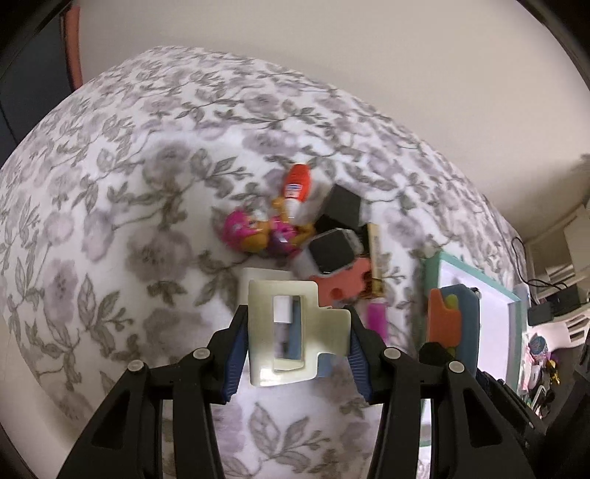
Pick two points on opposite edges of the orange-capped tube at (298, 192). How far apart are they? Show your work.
Physical span ≈ 2.6 cm
Opposite edges: (283, 189), (308, 195)
Apparent span = √((308 − 283)² + (195 − 189)²) = 26 px
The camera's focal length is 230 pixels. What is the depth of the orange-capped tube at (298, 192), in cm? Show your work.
Distance from the camera = focal length × physical span ÷ apparent span = 230 × 2.6 ÷ 26 = 23.0 cm
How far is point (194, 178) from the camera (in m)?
0.223
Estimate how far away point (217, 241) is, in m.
0.204
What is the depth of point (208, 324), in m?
0.174
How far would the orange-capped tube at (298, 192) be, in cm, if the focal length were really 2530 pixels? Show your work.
Distance from the camera = focal length × physical span ÷ apparent span = 2530 × 2.6 ÷ 26 = 253.0 cm
